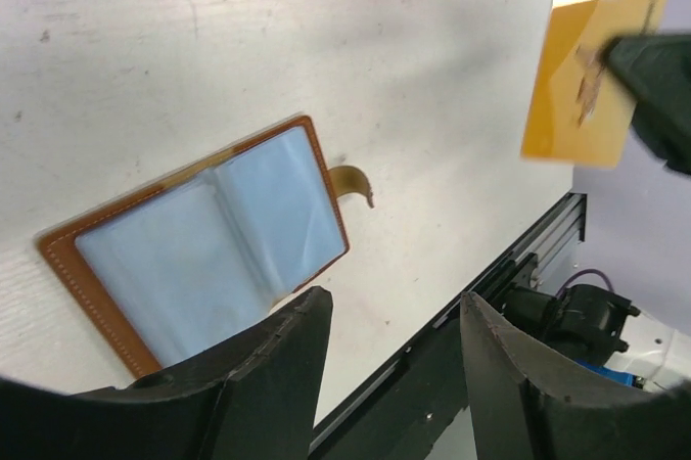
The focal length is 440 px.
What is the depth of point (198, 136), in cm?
23.3
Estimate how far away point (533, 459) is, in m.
0.061
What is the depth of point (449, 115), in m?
0.410
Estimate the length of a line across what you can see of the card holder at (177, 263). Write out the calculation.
Actual size ≈ 18.2 cm
Opposite edges: (84, 310), (364, 179)
Apparent size = √((364 - 84)² + (310 - 179)²) = 309 px
